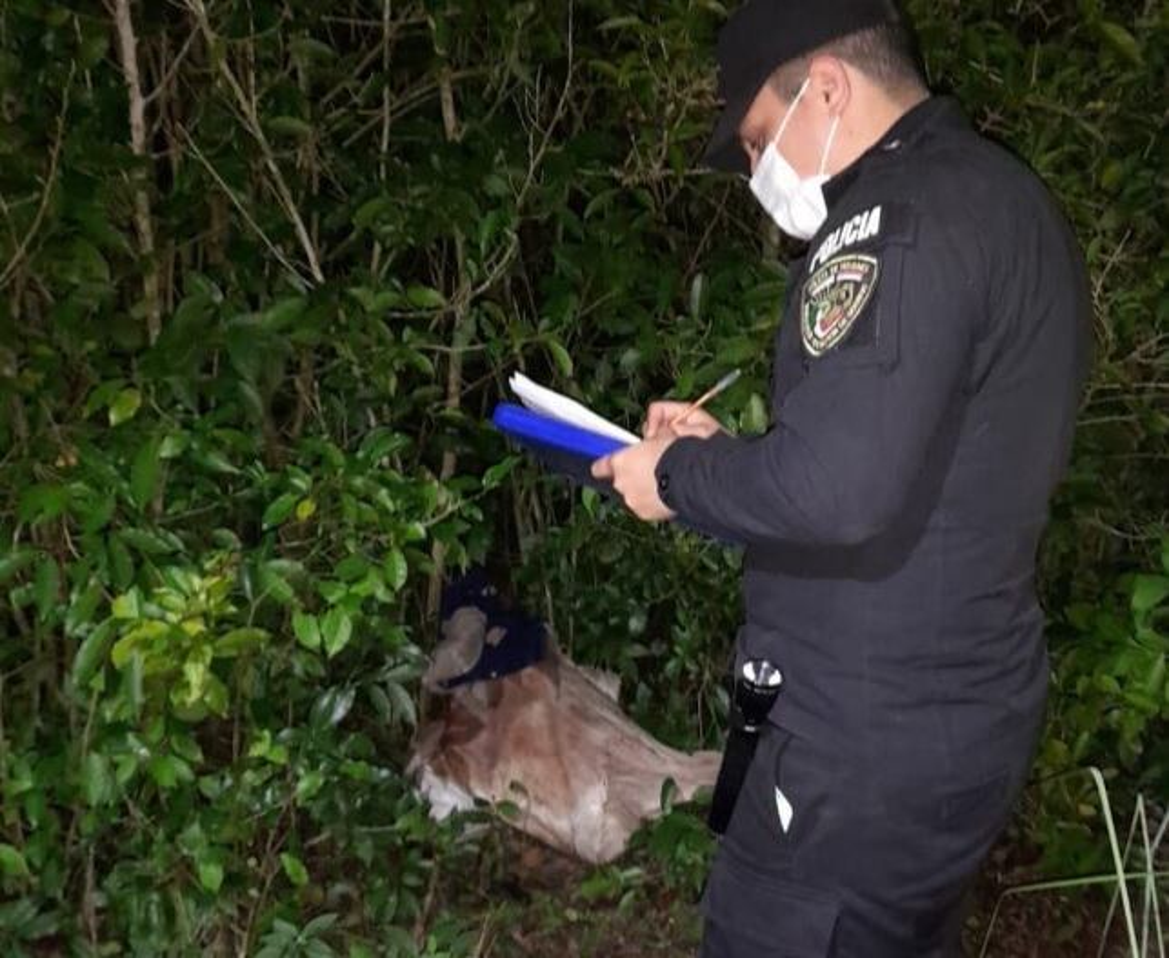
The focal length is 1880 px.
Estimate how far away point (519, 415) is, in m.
1.944
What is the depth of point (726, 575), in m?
2.799
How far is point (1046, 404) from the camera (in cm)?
177.3
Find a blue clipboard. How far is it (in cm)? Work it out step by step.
Location: (557, 442)
Endpoints: (493, 413), (611, 484)
Size in pixels = √((611 − 493)² + (484 − 413)²) = 138 px
Actual size ≈ 14.2 cm
Distance from the camera = focal length × actual size ÷ size in pixels = 1880 × 14.2 ÷ 138 = 193.4 cm
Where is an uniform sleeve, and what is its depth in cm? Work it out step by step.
Location: (846, 413)
Endpoints: (729, 540), (980, 260)
Size in pixels = √((980 − 729)² + (540 − 260)²) = 376 px
Actual size ≈ 33.0 cm
Distance from the camera = focal length × actual size ÷ size in pixels = 1880 × 33.0 ÷ 376 = 165.0 cm
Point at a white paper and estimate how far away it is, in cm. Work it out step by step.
Location: (564, 409)
Endpoints: (508, 382), (640, 440)
Size in pixels = √((640 − 508)² + (440 − 382)²) = 144 px
Actual size ≈ 15.1 cm
Distance from the camera = focal length × actual size ÷ size in pixels = 1880 × 15.1 ÷ 144 = 197.1 cm
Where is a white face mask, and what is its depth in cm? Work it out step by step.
Location: (789, 186)
Endpoints: (797, 239), (804, 80)
Size in pixels = √((804 − 797)² + (239 − 80)²) = 159 px
Actual size ≈ 16.1 cm
Distance from the camera = focal length × actual size ÷ size in pixels = 1880 × 16.1 ÷ 159 = 190.4 cm
